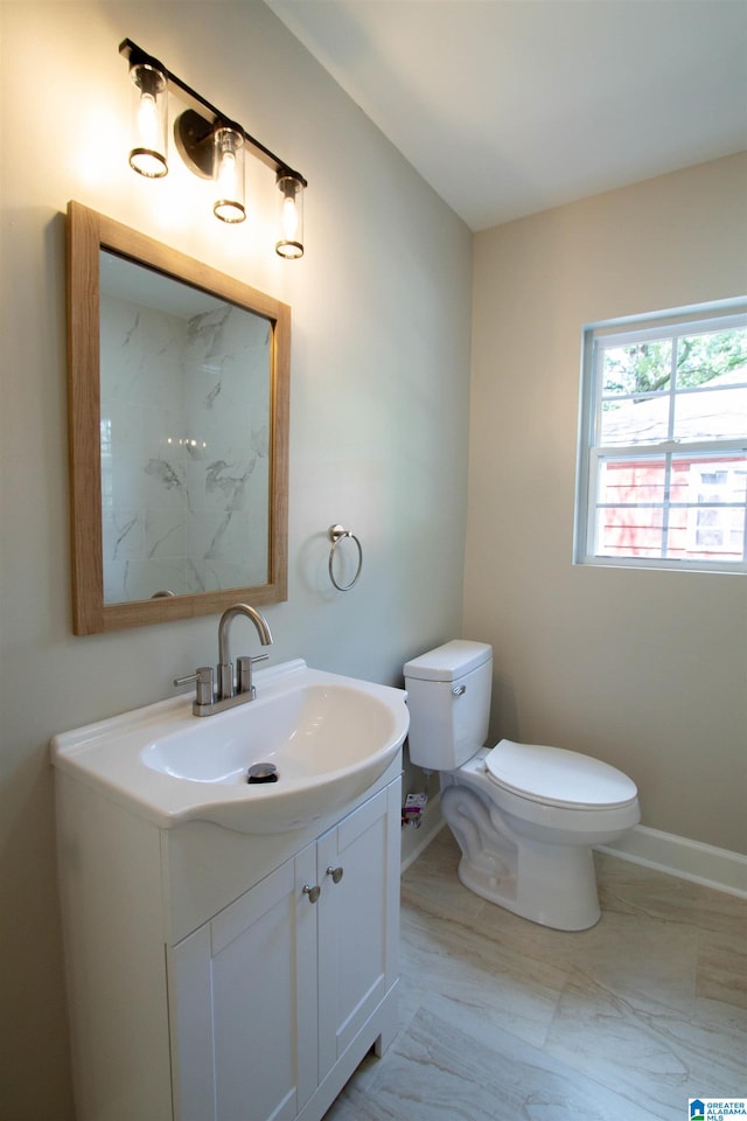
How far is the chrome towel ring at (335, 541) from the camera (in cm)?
150.8
